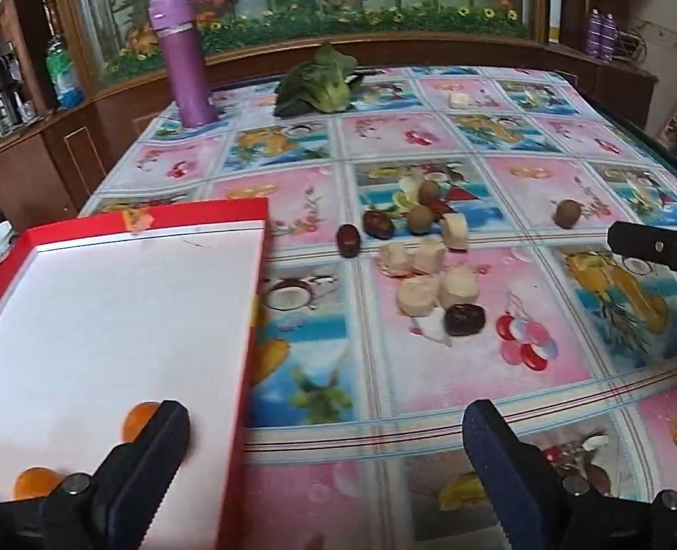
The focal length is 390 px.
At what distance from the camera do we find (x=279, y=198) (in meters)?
0.35

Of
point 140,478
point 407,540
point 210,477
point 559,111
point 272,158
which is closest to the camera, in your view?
point 140,478

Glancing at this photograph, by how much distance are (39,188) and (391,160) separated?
151.7cm

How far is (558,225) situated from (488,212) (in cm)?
6.6

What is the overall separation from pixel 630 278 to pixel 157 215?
1.313 ft

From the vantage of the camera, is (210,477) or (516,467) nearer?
(516,467)

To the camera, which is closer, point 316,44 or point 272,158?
point 272,158

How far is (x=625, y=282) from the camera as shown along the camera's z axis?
0.24 m

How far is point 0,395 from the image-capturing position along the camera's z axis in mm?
188

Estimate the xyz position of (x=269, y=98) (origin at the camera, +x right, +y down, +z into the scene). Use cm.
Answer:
(-11.4, -30.4, 60.4)

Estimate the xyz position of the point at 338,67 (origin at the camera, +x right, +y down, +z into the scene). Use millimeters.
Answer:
(2, -293, 487)

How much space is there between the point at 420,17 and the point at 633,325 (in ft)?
4.67

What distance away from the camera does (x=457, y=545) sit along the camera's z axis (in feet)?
0.44

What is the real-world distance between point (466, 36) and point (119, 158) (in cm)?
145.7

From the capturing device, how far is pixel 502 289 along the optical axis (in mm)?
249

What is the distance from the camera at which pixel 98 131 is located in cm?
124.0

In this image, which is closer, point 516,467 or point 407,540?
point 516,467

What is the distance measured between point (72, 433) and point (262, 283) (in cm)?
16.6

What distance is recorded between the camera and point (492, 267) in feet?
0.88

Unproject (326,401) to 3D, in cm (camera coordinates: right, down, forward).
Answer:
(-0.6, 6.8, 19.9)

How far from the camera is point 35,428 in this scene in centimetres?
17.3

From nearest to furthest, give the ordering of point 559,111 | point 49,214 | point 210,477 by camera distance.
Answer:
point 210,477 < point 559,111 < point 49,214

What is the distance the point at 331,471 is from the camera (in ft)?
0.55
